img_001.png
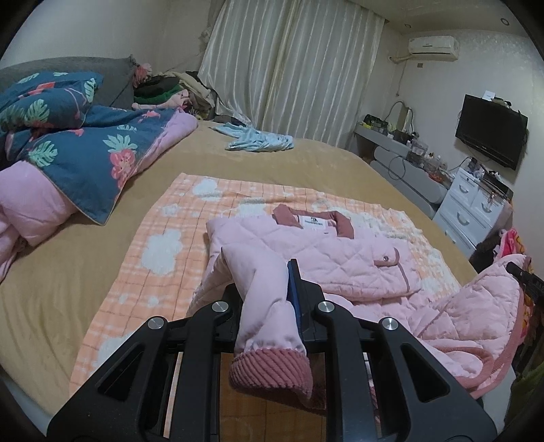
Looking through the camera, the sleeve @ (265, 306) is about 7.6 cm away.
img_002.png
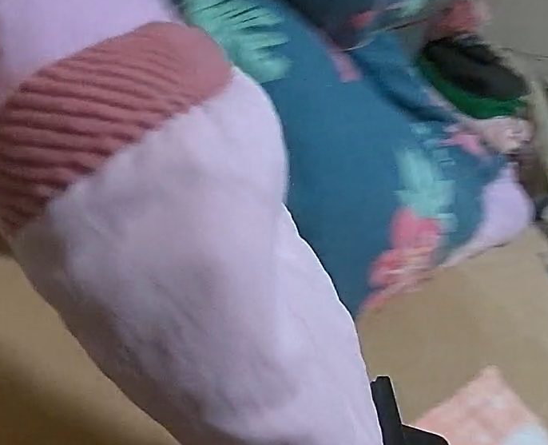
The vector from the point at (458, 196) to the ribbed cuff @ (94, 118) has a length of 66.4 cm.
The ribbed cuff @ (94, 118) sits 5.0 cm from the camera.
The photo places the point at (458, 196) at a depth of 65.4 cm.
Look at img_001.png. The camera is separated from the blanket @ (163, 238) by 44.6 cm.
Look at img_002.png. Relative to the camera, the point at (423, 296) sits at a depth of 68.1 cm.
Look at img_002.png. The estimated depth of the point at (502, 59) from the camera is 188.5 cm.
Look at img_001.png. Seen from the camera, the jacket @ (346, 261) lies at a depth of 40.0 cm.
